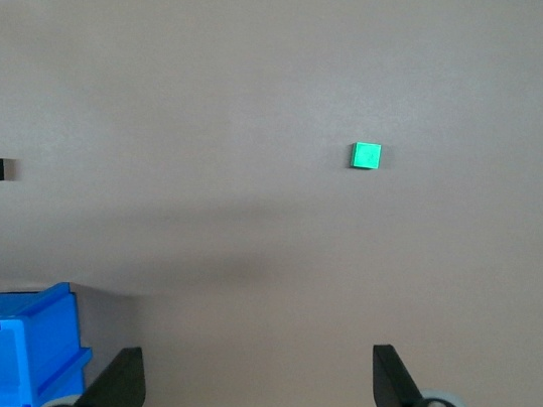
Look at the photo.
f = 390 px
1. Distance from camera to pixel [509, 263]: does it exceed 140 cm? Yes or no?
no
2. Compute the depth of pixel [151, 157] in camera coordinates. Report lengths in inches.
24.4 in
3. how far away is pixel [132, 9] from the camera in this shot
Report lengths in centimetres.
59.2 cm
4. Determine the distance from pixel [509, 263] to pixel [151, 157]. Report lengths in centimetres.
58.6 cm
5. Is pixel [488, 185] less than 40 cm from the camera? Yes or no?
no
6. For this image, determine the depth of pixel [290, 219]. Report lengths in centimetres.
61.4 cm
